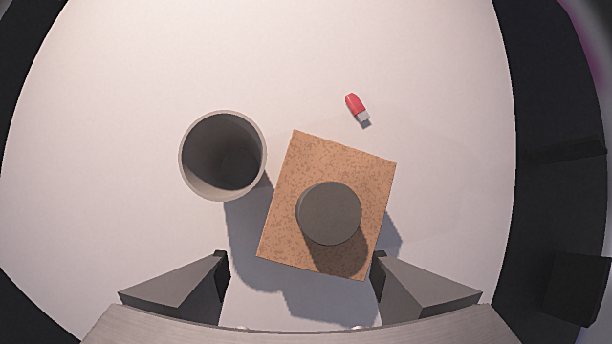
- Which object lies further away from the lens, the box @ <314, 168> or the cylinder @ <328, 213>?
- The box lies farther out.
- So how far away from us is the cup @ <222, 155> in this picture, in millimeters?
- Somewhere near 260mm.
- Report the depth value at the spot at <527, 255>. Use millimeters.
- It's about 1089mm away.
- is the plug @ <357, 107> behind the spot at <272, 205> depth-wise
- yes
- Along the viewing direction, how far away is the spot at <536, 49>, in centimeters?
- The camera is 135cm from the spot at <536, 49>.
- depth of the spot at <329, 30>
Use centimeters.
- It's 31cm away.
